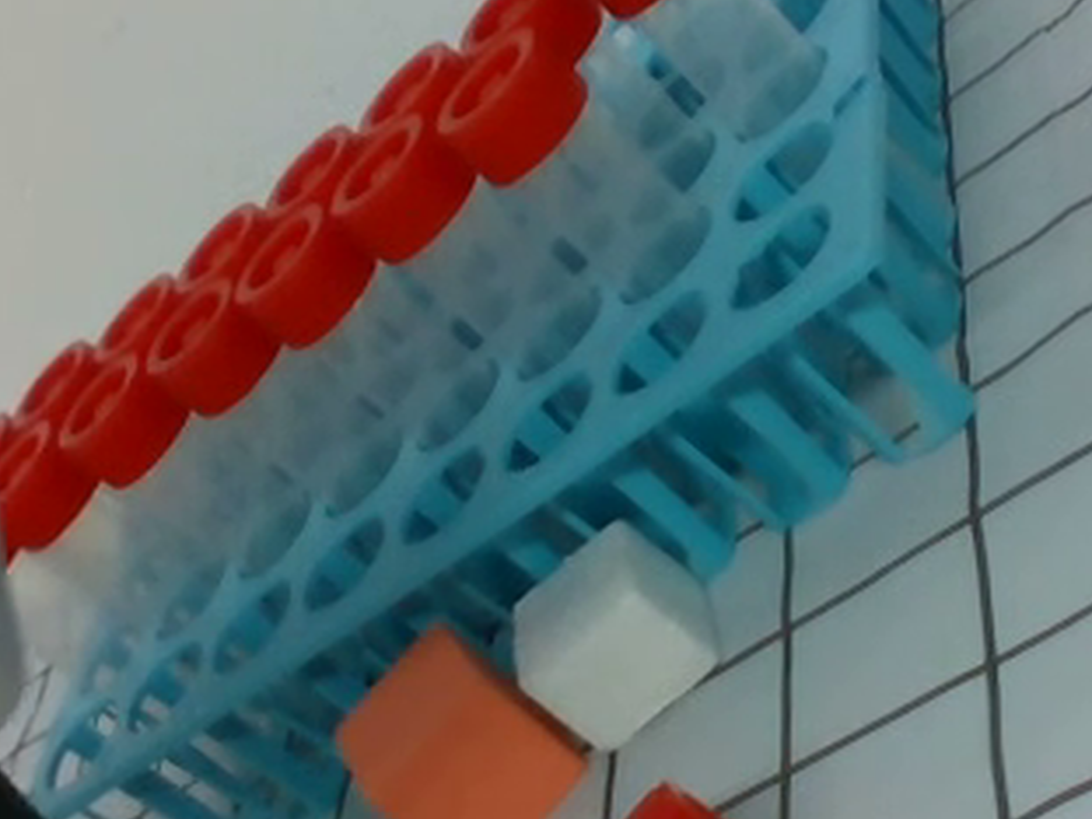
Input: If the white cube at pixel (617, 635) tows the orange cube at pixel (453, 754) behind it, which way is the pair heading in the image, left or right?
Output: right
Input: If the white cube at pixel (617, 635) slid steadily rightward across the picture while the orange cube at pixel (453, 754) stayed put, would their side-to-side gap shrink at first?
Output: no
